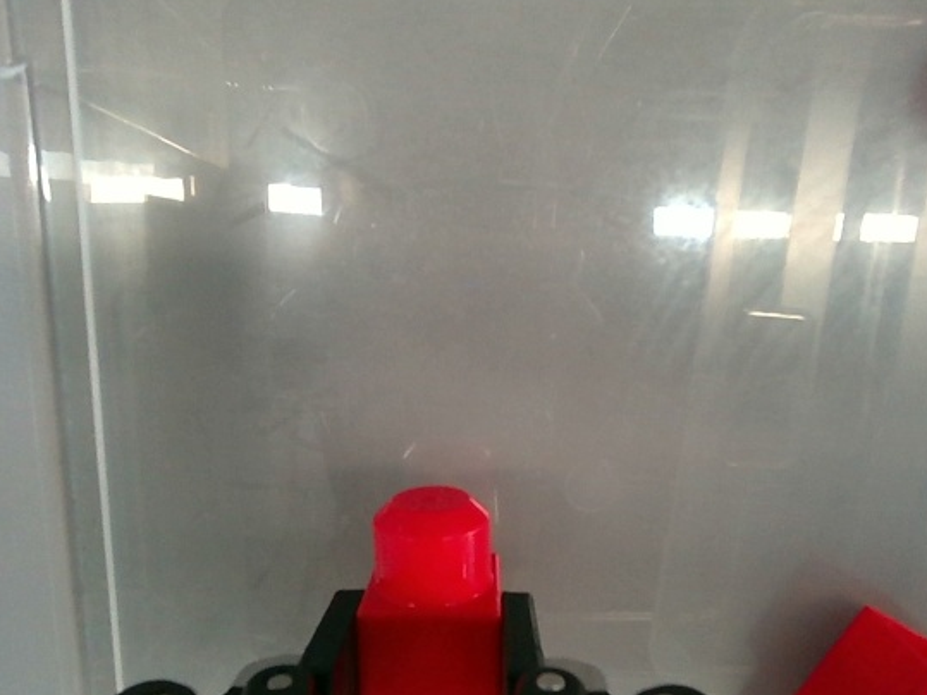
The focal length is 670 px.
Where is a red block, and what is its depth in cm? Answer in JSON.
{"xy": [427, 647], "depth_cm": 14.2}
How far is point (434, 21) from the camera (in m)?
0.152
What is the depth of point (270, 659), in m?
0.184
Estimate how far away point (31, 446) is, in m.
0.181
